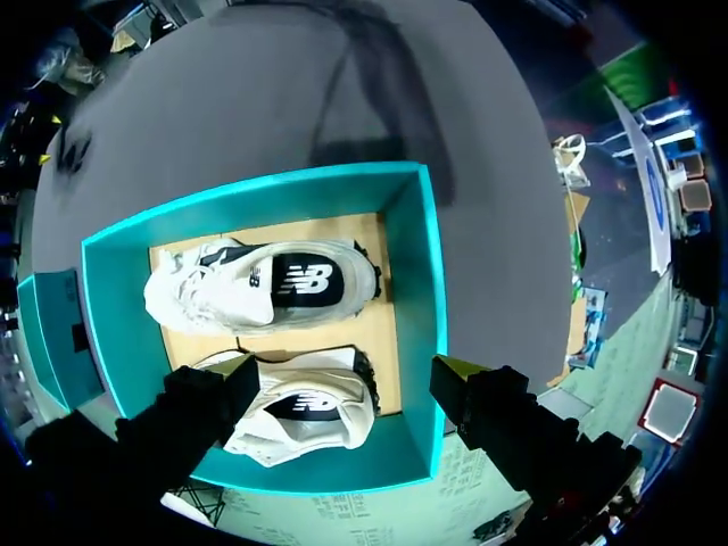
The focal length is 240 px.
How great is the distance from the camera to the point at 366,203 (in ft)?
0.780

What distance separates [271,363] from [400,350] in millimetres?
166

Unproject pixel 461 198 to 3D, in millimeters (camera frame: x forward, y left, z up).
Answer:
(304, -147, 103)

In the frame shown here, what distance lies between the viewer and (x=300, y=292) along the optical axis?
0.803ft

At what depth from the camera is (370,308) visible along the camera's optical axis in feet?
0.968

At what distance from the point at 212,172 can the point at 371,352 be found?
332 mm

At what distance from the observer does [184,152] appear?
0.890 ft

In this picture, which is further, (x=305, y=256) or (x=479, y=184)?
(x=479, y=184)

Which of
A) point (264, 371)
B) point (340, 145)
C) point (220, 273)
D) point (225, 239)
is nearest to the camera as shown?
point (220, 273)

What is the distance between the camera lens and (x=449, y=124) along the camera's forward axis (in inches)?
11.70

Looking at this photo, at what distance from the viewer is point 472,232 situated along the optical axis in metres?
0.308

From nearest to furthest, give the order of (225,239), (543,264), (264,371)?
(264,371) < (225,239) < (543,264)

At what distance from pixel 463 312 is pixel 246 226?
0.307 m

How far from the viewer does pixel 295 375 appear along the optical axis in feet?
0.745

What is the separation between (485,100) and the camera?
299 millimetres

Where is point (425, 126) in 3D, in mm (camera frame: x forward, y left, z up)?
(295, -102, 212)

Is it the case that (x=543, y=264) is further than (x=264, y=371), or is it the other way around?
(x=543, y=264)

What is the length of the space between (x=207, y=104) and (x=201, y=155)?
0.105 meters

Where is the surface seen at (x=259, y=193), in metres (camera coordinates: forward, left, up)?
(0.164, 0.072, 0.059)

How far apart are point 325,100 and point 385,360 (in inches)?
14.64

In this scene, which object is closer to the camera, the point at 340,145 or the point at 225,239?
the point at 225,239

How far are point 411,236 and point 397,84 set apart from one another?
279 mm

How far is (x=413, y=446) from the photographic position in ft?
0.748
